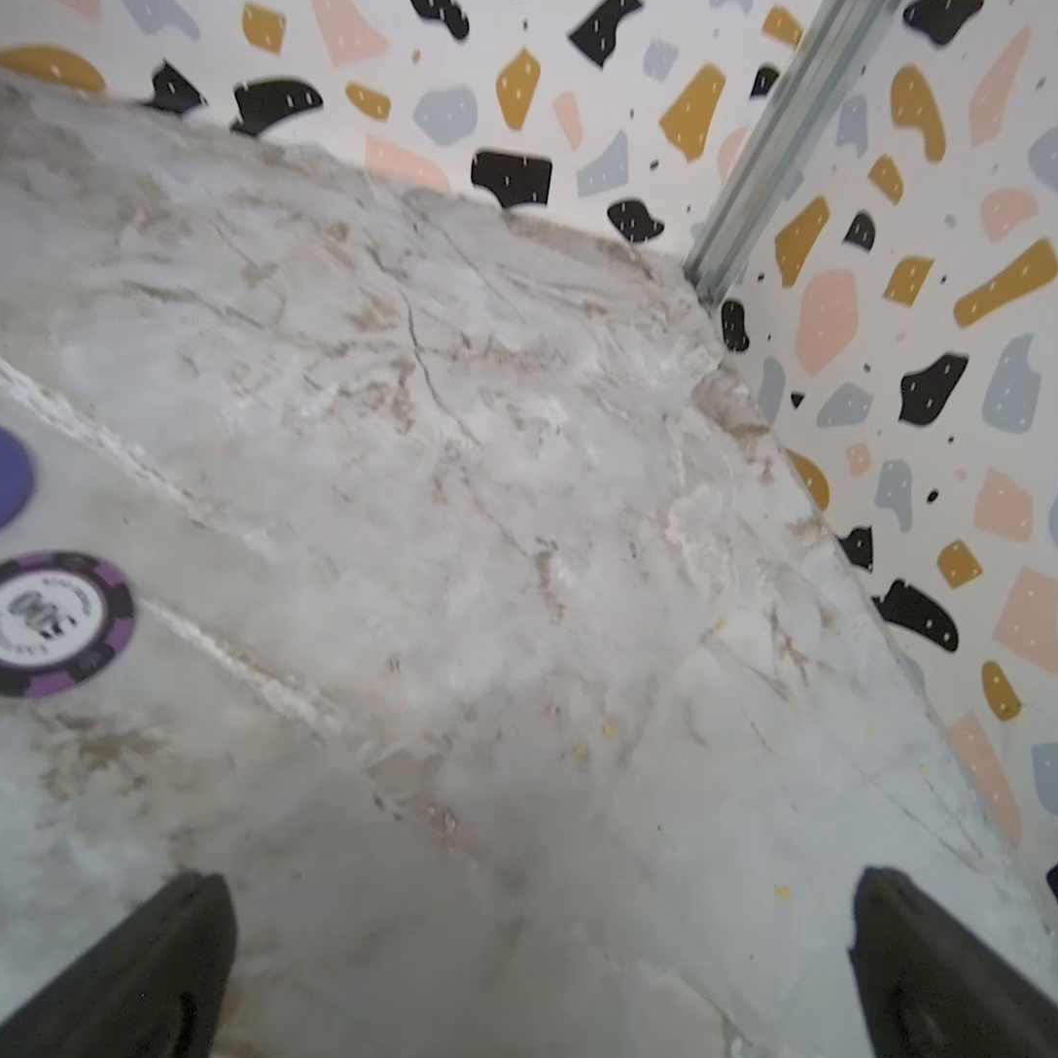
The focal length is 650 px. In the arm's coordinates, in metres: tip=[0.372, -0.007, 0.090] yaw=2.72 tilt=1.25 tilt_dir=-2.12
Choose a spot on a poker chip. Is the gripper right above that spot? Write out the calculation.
Poker chip: at (38, 623)
Spot straight below the gripper: (421, 1013)
Offset right in the picture: about -0.112 m
Offset up in the picture: about 0.070 m
Picture right, in the arm's axes = (cos(yaw), sin(yaw)) = (cos(2.72), sin(2.72)) = (-0.912, 0.409)
Picture up, in the arm's axes = (-sin(yaw), cos(yaw)) = (-0.409, -0.912)
Move = offset right * picture right + offset up * picture up = -0.112 * (-0.912, 0.409) + 0.070 * (-0.409, -0.912) = (0.074, -0.110) m
New position = tip + move = (0.372, -0.007) + (0.074, -0.110) = (0.446, -0.117) m
Length of the move = sqrt(0.074^2 + (-0.110)^2) = 0.133 m
Lined up (within 0.02 m)? 0.133 >= 0.02, so no
